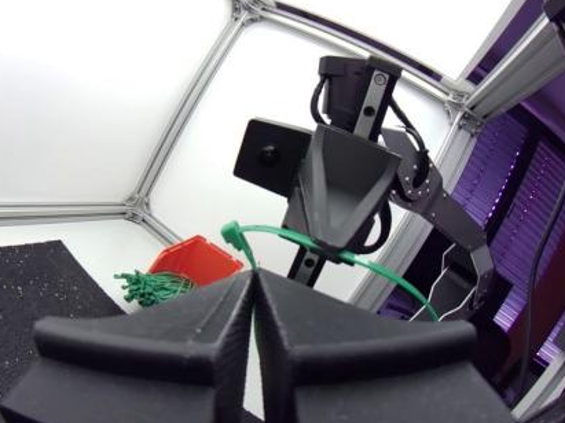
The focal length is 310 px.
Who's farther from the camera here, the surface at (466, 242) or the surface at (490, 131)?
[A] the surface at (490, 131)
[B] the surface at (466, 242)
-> A
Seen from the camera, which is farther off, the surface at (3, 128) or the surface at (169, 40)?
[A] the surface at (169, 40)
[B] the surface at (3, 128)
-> A
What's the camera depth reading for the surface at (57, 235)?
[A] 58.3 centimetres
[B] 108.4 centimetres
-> A
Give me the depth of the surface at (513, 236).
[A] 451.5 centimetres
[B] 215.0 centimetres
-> B
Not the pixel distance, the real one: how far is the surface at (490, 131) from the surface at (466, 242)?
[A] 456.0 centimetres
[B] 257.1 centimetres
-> B
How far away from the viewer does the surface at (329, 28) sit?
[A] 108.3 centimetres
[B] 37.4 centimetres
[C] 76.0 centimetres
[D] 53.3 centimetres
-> C
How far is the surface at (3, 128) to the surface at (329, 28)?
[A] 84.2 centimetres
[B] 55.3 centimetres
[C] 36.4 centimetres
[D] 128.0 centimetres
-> A
